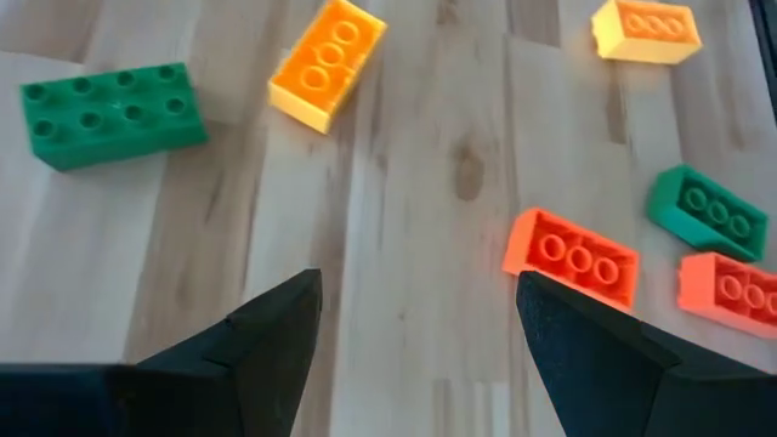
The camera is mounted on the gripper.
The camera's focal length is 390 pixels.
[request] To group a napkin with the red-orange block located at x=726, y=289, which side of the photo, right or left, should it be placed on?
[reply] right
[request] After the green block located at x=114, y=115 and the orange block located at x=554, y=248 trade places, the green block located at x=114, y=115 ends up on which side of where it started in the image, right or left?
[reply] right
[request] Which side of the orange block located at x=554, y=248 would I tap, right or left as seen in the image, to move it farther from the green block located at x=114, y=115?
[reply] left
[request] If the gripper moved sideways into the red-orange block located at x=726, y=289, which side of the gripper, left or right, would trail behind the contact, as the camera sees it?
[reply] left
